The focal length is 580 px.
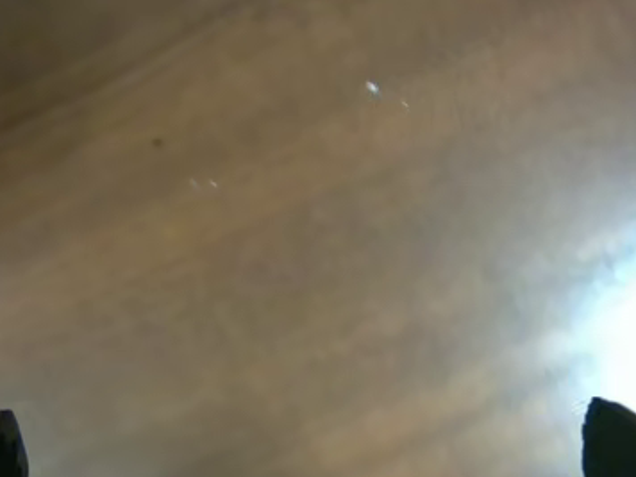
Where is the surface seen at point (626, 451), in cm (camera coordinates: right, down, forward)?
(4.4, 3.0, 8.6)

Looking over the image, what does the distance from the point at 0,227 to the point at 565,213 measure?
1.038 ft

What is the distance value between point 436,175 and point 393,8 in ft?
0.298

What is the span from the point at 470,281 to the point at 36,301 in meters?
0.249

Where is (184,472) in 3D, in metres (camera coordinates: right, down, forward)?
(-0.080, 0.140, 0.343)

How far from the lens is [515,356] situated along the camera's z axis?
0.325 meters

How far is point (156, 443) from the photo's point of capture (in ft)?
1.119

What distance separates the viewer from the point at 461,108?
30.9cm

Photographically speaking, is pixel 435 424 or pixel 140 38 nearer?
pixel 140 38

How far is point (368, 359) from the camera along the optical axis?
1.079 ft

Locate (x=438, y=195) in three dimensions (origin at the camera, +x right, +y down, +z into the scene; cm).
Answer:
(6.4, -2.3, 31.6)

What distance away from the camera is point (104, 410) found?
340 mm

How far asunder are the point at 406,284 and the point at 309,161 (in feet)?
0.281

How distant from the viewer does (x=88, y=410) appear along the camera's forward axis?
34.0 centimetres

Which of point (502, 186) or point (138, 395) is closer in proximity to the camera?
point (502, 186)

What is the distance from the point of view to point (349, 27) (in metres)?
0.306

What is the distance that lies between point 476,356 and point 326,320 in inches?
3.33

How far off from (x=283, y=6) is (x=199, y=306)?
0.171 m

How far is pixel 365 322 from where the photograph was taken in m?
0.326

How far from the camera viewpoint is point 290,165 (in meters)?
0.316

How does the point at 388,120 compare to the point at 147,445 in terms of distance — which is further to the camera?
the point at 147,445
